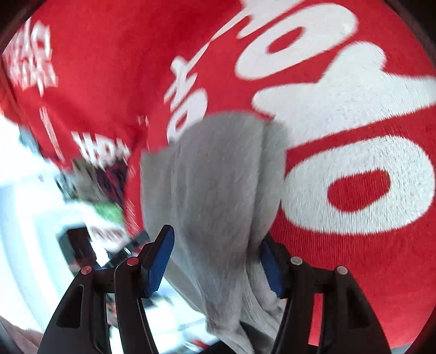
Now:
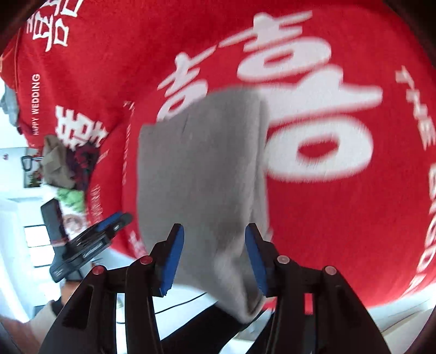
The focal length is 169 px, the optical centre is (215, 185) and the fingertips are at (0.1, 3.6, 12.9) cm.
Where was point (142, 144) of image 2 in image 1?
[143, 172]
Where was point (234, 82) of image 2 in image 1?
[235, 86]
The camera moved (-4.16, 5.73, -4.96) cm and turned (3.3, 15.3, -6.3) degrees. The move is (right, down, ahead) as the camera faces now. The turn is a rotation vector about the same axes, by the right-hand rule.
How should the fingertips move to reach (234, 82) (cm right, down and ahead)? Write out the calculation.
In image 1: (235, 86)
Lens distortion: noticeable, but triangulation still works here
Without the rotation = (235, 86) rotated by (-3.3, -15.3, 6.3) degrees = (200, 99)
Parallax in x = 200 - 234 = -34 px
Pixels from centre = 200 - 215 = -15 px
Depth = (focal length * move right - pixels from centre * move ahead) / parallax = (169 * (-4.16) - (-15) * (-4.96)) / (-34) = (-703.04 - 74.4) / (-34) = -777.44 / (-34) = 22.9 cm
Right of the camera ≈ 3.1 cm
Down from the camera ≈ -16.1 cm
Offset = (right, down, depth) - fingertips = (3.1, -16.1, 22.9) - (0.1, 3.6, 12.9) = (3.0, -19.7, 10.0) cm
Would closing now pinch that exact spot? no
